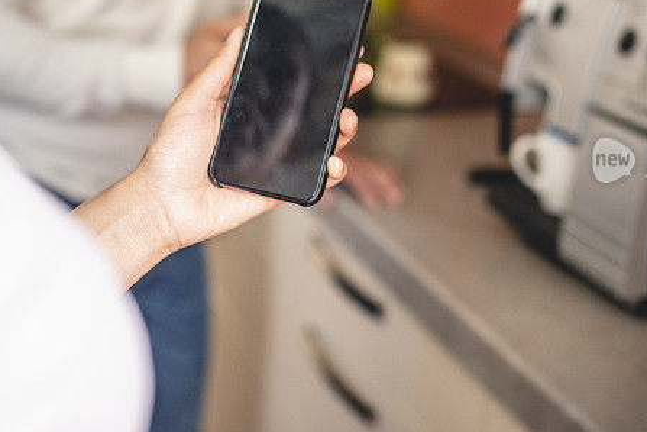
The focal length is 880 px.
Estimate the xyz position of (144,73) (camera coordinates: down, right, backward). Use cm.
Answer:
(-19, -23, -113)

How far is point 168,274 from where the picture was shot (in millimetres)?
1324

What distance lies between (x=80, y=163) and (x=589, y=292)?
707mm

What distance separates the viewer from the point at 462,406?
38.8 inches

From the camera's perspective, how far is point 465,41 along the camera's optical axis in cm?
192

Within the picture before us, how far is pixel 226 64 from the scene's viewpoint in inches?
27.5

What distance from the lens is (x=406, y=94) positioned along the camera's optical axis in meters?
1.60

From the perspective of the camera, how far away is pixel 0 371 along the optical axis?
0.31 m

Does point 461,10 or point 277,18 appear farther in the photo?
point 461,10

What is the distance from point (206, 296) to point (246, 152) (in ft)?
2.52

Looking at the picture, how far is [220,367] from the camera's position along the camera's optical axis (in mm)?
1870

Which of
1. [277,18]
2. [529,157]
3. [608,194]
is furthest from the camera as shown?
[529,157]

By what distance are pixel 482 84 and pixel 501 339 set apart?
3.10 ft

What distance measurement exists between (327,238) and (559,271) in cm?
39

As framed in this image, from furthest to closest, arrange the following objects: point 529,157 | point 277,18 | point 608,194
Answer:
point 529,157 → point 608,194 → point 277,18

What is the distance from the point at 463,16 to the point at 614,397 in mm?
1276

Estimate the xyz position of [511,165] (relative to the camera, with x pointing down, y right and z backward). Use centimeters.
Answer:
(-7, 27, -123)

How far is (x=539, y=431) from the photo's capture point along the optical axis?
33.0 inches

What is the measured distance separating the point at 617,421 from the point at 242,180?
1.29ft

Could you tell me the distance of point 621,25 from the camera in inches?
36.1

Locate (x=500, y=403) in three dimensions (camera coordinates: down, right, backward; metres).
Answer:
(0.19, 0.18, -0.91)

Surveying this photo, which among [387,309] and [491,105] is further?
[491,105]

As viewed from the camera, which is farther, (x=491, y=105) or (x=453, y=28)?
(x=453, y=28)
